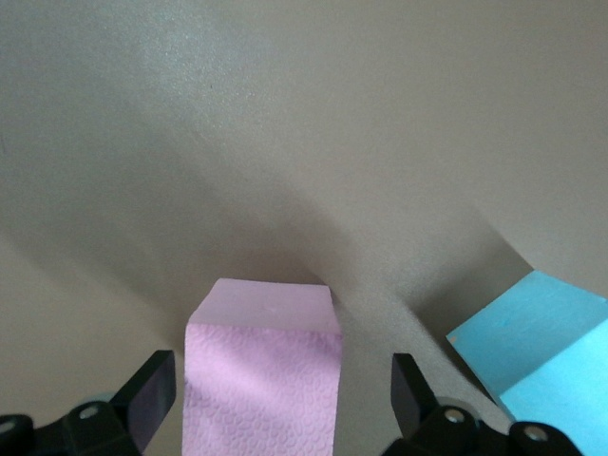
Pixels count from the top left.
**Which thirds line could the light blue block at 538,337 reach without crossing the centre of the frame: left or right?
A) left
B) right**
B

**Measuring the gap starting at the gripper and ending at the light blue block at 538,337, which direction would the ruler point, from the camera's view, right or left?
A) left
B) right**
B

